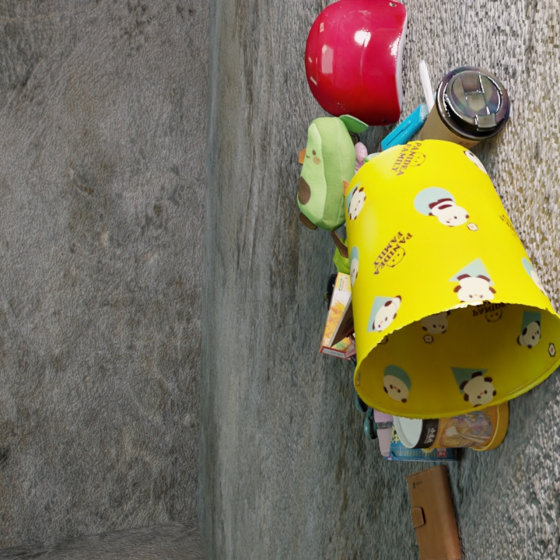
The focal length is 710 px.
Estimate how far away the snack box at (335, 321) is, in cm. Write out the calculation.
Opposite edges: (348, 274), (331, 356)
True size ≈ 14.0 cm
Size in the image = √((348 − 331)² + (356 − 274)²) = 84 px
Depth = focal length × true size ÷ size in the image = 710 × 14.0 ÷ 84 = 118.3 cm
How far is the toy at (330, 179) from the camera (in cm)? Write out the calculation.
Opposite edges: (343, 115), (315, 229)
True size ≈ 19.8 cm
Size in the image = √((343 − 315)² + (229 − 115)²) = 117 px
Depth = focal length × true size ÷ size in the image = 710 × 19.8 ÷ 117 = 120.2 cm
